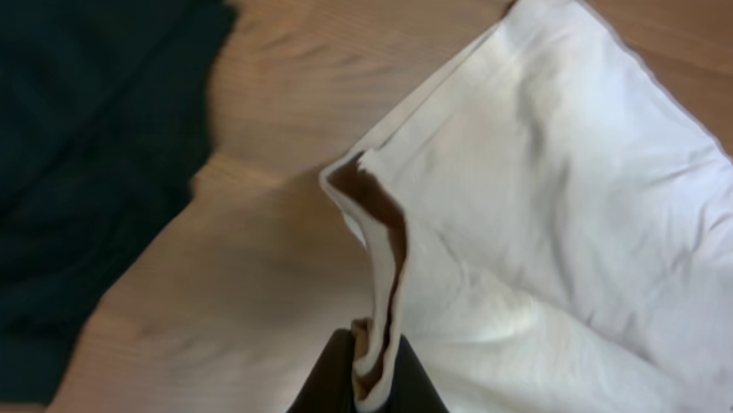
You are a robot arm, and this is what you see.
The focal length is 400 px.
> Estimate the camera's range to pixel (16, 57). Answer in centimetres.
~30.2 centimetres
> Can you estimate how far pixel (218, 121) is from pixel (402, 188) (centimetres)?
~17.2 centimetres
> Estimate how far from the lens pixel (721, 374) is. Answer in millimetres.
~393 millimetres
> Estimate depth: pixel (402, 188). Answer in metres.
~0.367 metres
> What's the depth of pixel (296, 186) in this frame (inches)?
~14.2 inches
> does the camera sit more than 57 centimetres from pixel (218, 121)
No
